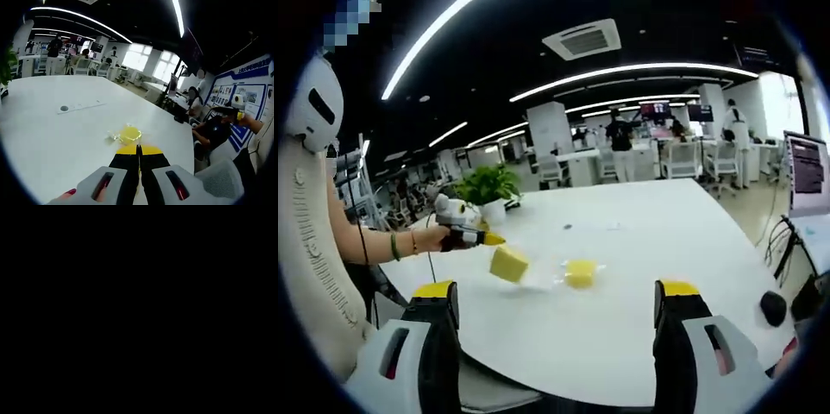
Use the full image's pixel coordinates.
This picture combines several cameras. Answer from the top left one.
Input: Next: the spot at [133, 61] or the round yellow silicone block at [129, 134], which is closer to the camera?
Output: the round yellow silicone block at [129, 134]
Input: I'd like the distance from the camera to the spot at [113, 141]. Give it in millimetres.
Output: around 288 mm
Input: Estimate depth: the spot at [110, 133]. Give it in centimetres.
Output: around 31.7 cm
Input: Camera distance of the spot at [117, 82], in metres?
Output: around 4.461 m
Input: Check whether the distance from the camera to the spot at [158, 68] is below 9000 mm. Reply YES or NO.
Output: YES
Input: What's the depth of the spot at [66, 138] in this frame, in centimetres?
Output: around 19.8 cm
